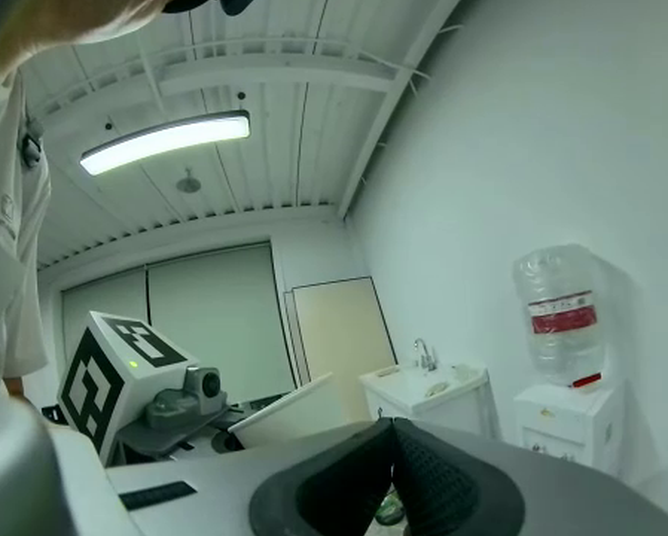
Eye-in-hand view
**Question:** Depth of the point at (x=414, y=407) from the viewer?
**Answer:** ~82.9 cm

**Question:** Compute the norm of the vector from the point at (x=216, y=252) to the point at (x=411, y=250).
**Answer:** ~238.6 cm

**Question:** Straight-line distance, the point at (x=317, y=450) to the point at (x=241, y=364)?
**Answer:** ~271.2 cm

**Question:** I'd like to know how much farther the point at (x=411, y=250) is than the point at (x=317, y=450) from where the camera is.
**Answer:** ~152.6 cm

**Question:** Please compare the point at (x=241, y=364) and the point at (x=216, y=252) and say which is nearer to the camera.
**Answer:** The point at (x=241, y=364)

**Question:** How much is the distance from the point at (x=414, y=407) to the point at (x=524, y=167)?
**Answer:** ~113.1 cm

**Question:** Tell me how far into the scene the point at (x=524, y=167) sits, measured from the camera.
**Answer:** ~66.9 cm

